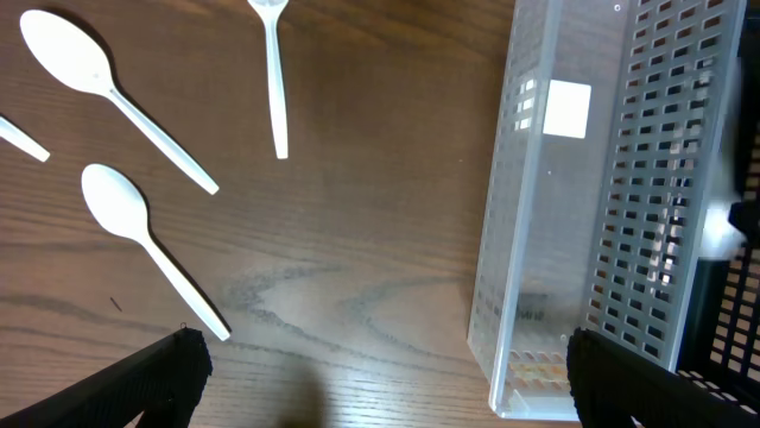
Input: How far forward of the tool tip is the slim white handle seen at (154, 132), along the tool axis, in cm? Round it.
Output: 22 cm
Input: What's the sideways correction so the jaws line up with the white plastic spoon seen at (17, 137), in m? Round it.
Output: left 0.27 m
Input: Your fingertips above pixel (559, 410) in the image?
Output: yes
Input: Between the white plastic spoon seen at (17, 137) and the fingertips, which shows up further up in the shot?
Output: the white plastic spoon seen at (17, 137)
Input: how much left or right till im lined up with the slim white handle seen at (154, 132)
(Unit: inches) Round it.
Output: left 7 in
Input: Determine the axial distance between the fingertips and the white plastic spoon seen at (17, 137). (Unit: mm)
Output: 205 mm
